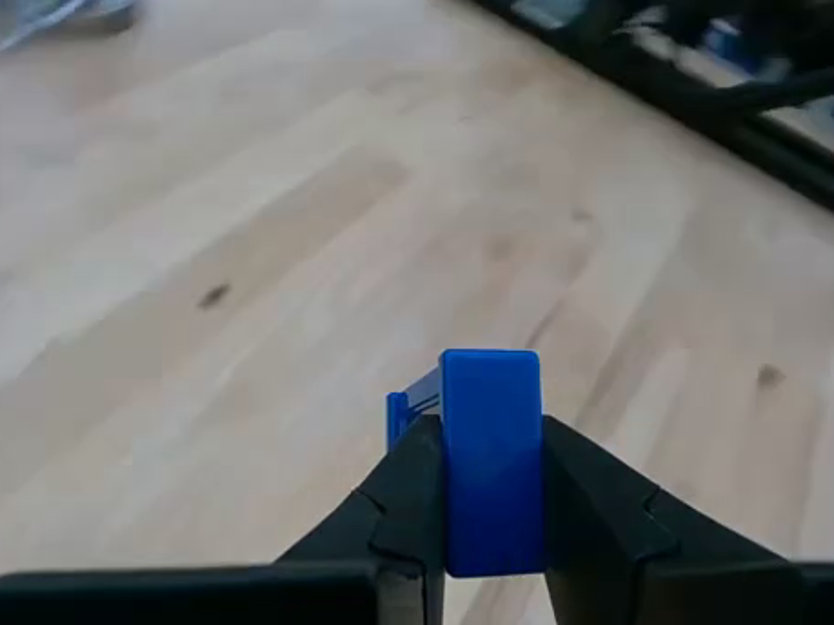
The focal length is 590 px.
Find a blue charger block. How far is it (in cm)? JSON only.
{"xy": [482, 387], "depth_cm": 9.1}
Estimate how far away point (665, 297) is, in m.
0.428
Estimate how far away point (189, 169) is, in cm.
38.3
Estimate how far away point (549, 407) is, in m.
0.343
